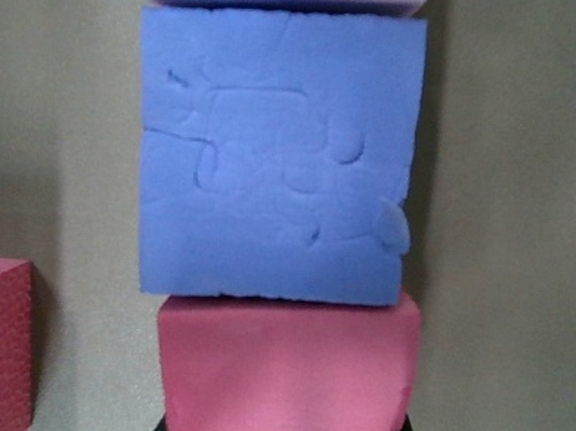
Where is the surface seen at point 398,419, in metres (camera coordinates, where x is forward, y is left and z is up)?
(0.129, -0.025, -0.047)

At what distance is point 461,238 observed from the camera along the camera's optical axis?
0.597 feet

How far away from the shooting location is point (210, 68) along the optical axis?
0.122 metres

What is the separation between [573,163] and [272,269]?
0.365ft

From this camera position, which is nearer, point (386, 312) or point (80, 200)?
point (386, 312)

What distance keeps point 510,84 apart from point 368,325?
9.7cm

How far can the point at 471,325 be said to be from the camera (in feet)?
0.609

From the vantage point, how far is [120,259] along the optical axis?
0.614ft

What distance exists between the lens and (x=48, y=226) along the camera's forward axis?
187 mm

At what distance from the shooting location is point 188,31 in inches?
4.75

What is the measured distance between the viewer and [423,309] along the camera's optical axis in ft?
0.609

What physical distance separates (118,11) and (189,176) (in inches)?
3.20

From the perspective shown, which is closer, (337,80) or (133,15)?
(337,80)

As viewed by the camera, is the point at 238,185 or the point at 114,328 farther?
the point at 114,328

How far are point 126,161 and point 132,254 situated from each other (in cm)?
3.0

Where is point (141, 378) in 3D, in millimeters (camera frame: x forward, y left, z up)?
(192, 49, -55)

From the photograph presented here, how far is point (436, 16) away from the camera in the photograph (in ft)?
0.570

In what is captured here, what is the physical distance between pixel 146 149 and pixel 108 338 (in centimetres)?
9.2

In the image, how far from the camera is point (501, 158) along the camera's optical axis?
0.585 ft

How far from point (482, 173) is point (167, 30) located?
107 millimetres

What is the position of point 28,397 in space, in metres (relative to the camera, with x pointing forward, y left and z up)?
(0.194, 0.087, -0.061)
